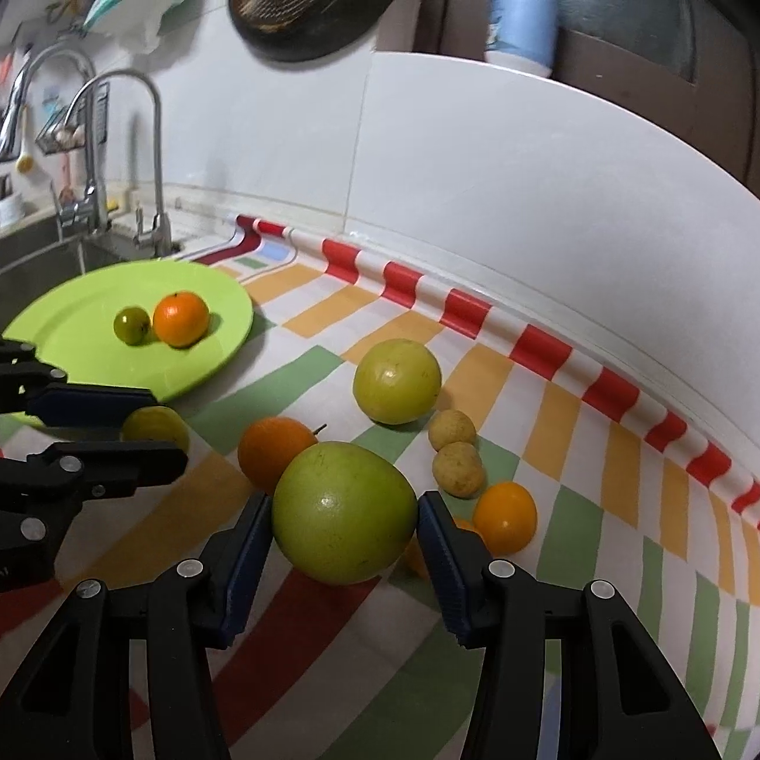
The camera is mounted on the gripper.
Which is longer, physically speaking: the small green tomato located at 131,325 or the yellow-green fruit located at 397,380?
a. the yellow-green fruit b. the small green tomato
a
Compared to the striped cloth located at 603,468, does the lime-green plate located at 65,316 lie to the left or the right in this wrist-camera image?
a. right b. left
b
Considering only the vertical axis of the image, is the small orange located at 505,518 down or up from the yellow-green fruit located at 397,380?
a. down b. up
a
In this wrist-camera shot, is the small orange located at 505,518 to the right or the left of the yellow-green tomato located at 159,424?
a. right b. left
a
